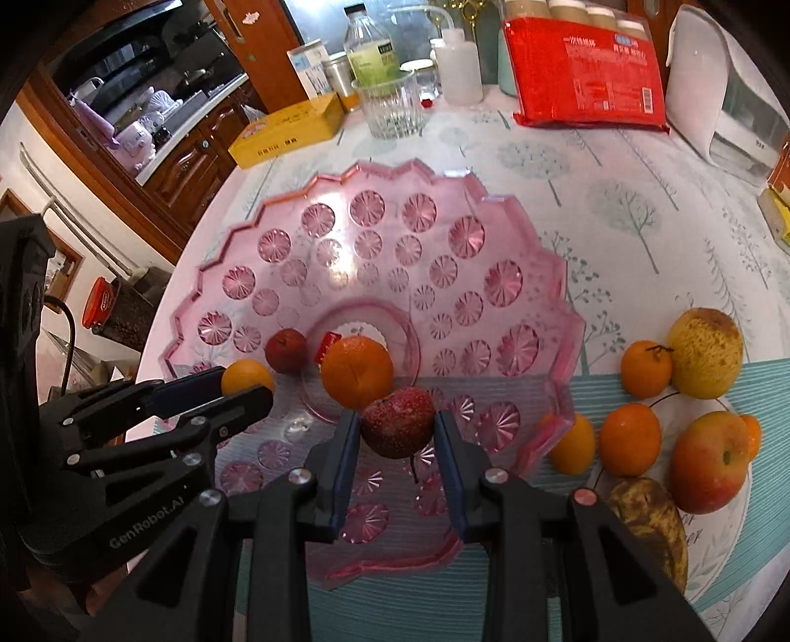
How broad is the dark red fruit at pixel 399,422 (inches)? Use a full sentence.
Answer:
The real width of the dark red fruit at pixel 399,422 is roughly 1.2 in.
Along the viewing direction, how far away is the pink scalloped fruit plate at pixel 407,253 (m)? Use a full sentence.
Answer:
Relative to the camera, the pink scalloped fruit plate at pixel 407,253 sits at a depth of 0.222 m.
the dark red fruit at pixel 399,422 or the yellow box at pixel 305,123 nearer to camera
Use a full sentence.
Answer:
Checking the dark red fruit at pixel 399,422 against the yellow box at pixel 305,123, the one with less depth is the dark red fruit.
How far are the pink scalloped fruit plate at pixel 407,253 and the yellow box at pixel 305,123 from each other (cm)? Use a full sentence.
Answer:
In the real scene, the pink scalloped fruit plate at pixel 407,253 and the yellow box at pixel 305,123 are separated by 31.4 cm, point to point.
